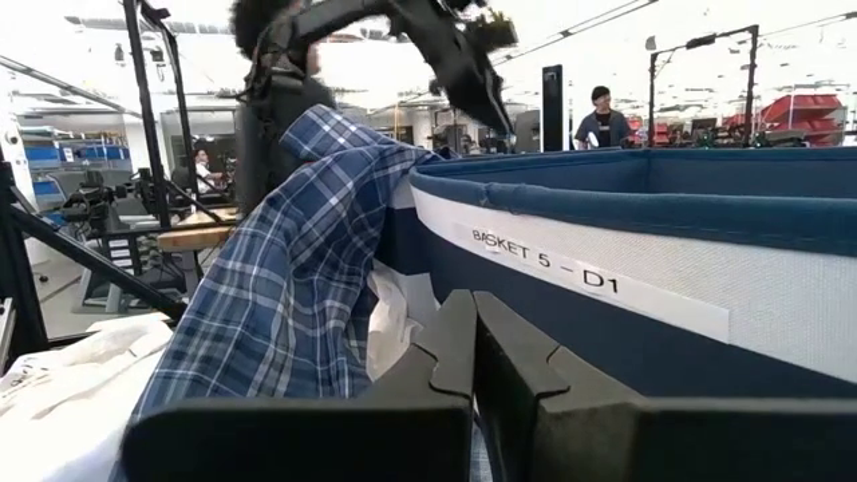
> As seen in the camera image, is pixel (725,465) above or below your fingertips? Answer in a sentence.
In the camera image, pixel (725,465) is below the fingertips.
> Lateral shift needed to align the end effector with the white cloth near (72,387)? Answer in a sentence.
To be in line with the white cloth near (72,387), the fingertips should slide 10.9 in left.
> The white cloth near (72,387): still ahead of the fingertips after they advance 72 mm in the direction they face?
yes
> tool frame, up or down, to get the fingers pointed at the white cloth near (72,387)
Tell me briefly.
Shift down.
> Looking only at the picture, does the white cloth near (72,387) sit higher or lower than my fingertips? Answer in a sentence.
In the picture, the white cloth near (72,387) appears lower than the fingertips.
